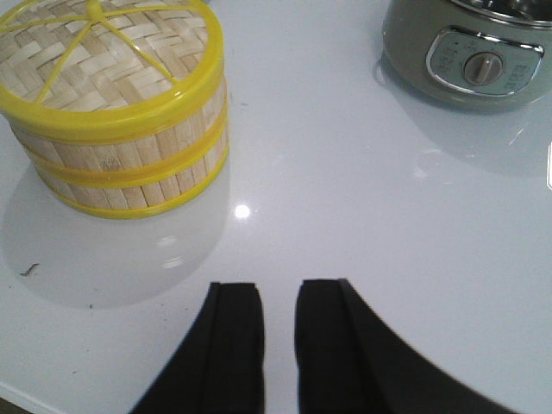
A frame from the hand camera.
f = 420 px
<question>Need depth of the spot at pixel [119, 232] from the camera.
[1] 22 cm
[2] 5 cm
[3] 11 cm
[4] 44 cm</question>
<answer>[4] 44 cm</answer>
<question>Need depth of the spot at pixel [106, 227] from the camera.
[1] 76 cm
[2] 44 cm</question>
<answer>[2] 44 cm</answer>
<question>Need depth of the spot at pixel [112, 200] from the camera.
[1] 395 cm
[2] 188 cm
[3] 89 cm
[4] 42 cm</question>
<answer>[4] 42 cm</answer>
<question>Need depth of the spot at pixel [40, 284] from the camera.
[1] 24 cm
[2] 41 cm</question>
<answer>[2] 41 cm</answer>
<question>Need depth of the spot at pixel [196, 31] from the camera.
[1] 41 cm
[2] 60 cm
[3] 19 cm
[4] 28 cm</question>
<answer>[1] 41 cm</answer>
<question>Need depth of the spot at pixel [304, 256] from the camera.
[1] 67 cm
[2] 44 cm</question>
<answer>[2] 44 cm</answer>
<question>What distance separates the spot at pixel [300, 83] from the camera?
[1] 59 cm
[2] 83 cm
[3] 117 cm
[4] 42 cm</question>
<answer>[1] 59 cm</answer>
<question>Straight-line distance, the spot at pixel [106, 227] to the spot at pixel [304, 256]?
[1] 21 cm
[2] 57 cm
[3] 13 cm
[4] 34 cm</question>
<answer>[1] 21 cm</answer>
